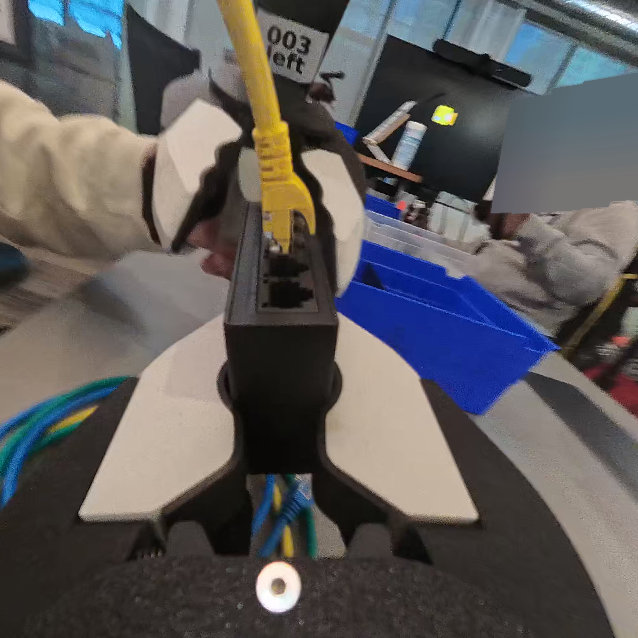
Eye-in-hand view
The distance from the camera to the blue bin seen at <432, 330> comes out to 14 inches.
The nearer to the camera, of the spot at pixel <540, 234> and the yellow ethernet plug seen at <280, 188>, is the yellow ethernet plug seen at <280, 188>.
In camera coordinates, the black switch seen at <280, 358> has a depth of 3 inches.
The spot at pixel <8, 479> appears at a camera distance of 6 inches.
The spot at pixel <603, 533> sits 12 inches from the camera.
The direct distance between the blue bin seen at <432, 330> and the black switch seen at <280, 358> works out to 11 inches.
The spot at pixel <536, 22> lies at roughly 173 inches from the camera.
